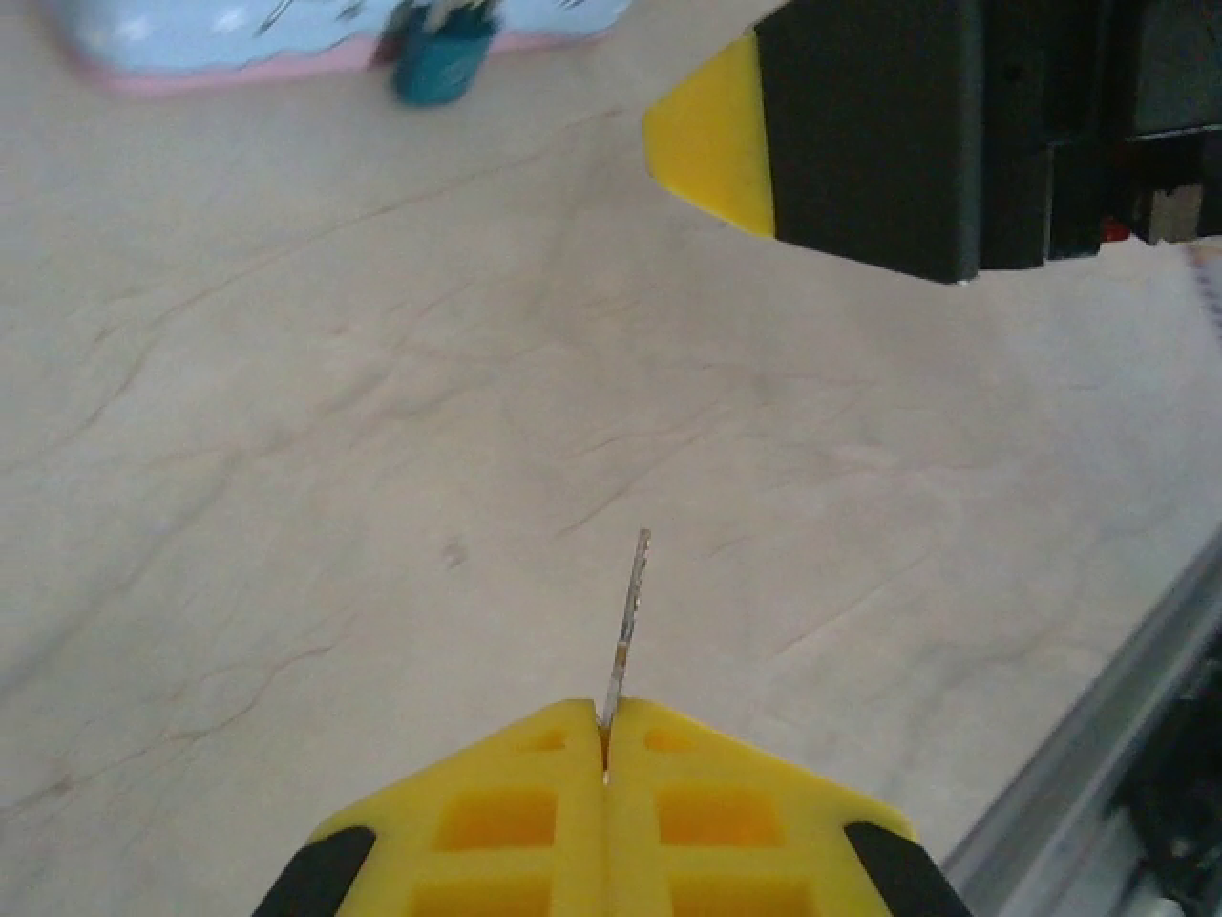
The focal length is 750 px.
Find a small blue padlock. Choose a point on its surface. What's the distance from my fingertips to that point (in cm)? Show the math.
Where the fingertips would meet: at (606, 744), depth ≈ 9.3 cm
Small blue padlock: at (447, 39), depth ≈ 19.1 cm
Ahead = object depth - fingertip depth = 19.1 - 9.3 = 9.8 cm
Right of the fingertips ≈ -4.0 cm
Down from the fingertips ≈ -14.3 cm
Straight-line distance = √(ahead² + right² + down²) = √(9.8² + (-4.0)² + (-14.3)²) = 17.8 cm
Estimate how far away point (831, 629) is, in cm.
25.3
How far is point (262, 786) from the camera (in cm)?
15.4
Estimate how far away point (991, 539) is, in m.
0.32
